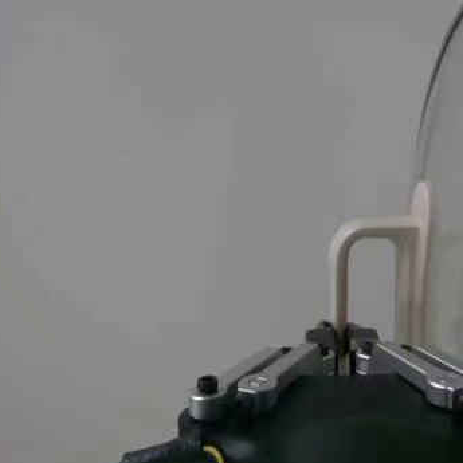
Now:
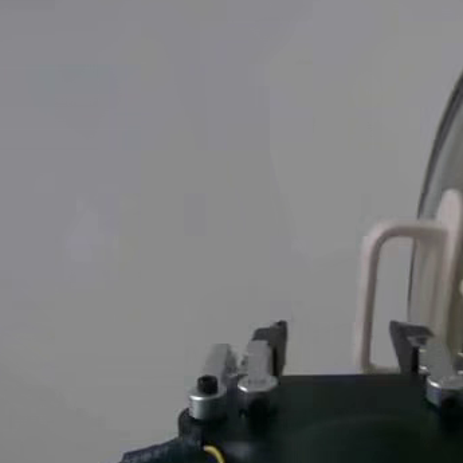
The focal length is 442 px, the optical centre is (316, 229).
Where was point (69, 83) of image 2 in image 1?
[149, 74]
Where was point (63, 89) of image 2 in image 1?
[144, 79]
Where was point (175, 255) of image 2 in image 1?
[238, 243]
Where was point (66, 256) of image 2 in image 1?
[135, 238]
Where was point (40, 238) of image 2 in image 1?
[112, 219]
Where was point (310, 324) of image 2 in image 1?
[365, 319]
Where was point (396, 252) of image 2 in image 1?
[455, 254]
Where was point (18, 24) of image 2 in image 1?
[106, 17]
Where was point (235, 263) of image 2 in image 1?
[295, 255]
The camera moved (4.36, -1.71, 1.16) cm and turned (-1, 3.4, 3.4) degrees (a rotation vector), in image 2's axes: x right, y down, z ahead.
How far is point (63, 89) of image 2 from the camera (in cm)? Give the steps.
In image 1: (144, 79)
Lens distortion: small
Corrected for the turn = (144, 79) rotated by (1, -3.4, -3.4) degrees = (103, 78)
Shift in x = 103 - 63 = 40 px
Pixels from centre = 103 - 316 = -213 px
Depth = (focal length * move right - pixels from centre * move ahead) / shift = (442 * 4.36 - (-213) * 1.16) / 40 = (1927.12 - (-247.08)) / 40 = 2174.2 / 40 = 54.4 cm
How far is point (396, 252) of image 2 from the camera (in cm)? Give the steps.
In image 1: (455, 254)
Lens distortion: small
Corrected for the turn = (455, 254) rotated by (1, -3.4, -3.4) degrees = (428, 239)
Shift in x = 428 - 396 = 32 px
Pixels from centre = 428 - 316 = 112 px
Depth = (focal length * move right - pixels from centre * move ahead) / shift = (442 * 4.36 - 112 * 1.16) / 32 = (1927.12 - 129.92) / 32 = 1797.2 / 32 = 56.2 cm
